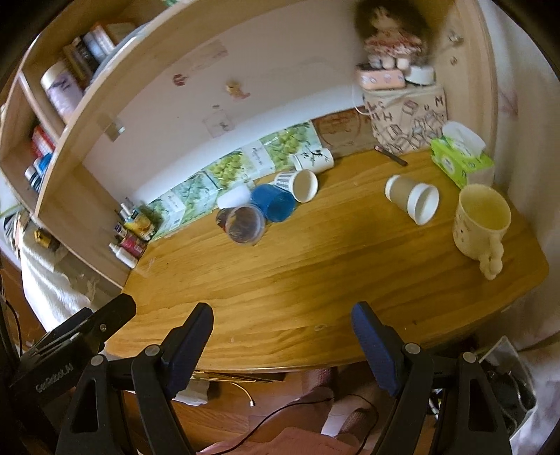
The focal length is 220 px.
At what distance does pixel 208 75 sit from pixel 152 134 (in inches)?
9.87

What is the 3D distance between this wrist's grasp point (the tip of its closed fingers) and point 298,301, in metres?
0.217

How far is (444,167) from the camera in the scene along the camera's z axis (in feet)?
1.097

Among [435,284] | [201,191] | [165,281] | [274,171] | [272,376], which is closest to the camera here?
[435,284]

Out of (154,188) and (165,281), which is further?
(154,188)

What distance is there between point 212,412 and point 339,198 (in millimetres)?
1256

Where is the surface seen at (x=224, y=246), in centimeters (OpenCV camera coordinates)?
(-13.9, -0.2, 50.3)

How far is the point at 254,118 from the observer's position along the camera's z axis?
19.96 inches

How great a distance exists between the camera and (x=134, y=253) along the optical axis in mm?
680

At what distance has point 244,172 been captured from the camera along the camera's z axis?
64.2 cm

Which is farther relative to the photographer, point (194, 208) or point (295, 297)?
point (194, 208)

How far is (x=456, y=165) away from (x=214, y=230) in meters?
0.589

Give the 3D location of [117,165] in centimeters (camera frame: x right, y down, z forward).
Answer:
(-58.5, -29.1, 55.8)

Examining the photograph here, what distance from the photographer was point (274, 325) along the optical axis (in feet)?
1.081

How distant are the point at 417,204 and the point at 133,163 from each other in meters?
0.804

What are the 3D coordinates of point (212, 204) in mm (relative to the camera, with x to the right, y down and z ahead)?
(-223, -134, 651)

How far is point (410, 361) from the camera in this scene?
6.7cm

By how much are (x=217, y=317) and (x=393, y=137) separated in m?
0.545

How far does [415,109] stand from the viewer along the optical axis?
339 mm

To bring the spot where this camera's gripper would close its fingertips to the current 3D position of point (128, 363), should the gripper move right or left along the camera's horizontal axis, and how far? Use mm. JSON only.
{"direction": "left", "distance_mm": 65}

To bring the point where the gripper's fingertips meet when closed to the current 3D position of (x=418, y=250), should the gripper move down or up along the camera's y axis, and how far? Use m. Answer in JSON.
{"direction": "up", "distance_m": 0.031}

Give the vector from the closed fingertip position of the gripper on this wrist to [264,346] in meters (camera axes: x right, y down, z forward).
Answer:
(-0.030, 0.119, 0.185)

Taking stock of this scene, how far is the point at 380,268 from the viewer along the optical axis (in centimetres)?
31.0

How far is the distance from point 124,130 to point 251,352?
0.717m

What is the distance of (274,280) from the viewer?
0.383 meters

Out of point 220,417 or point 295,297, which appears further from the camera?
point 220,417

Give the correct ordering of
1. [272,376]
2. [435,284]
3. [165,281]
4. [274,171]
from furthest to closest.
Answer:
1. [272,376]
2. [274,171]
3. [165,281]
4. [435,284]
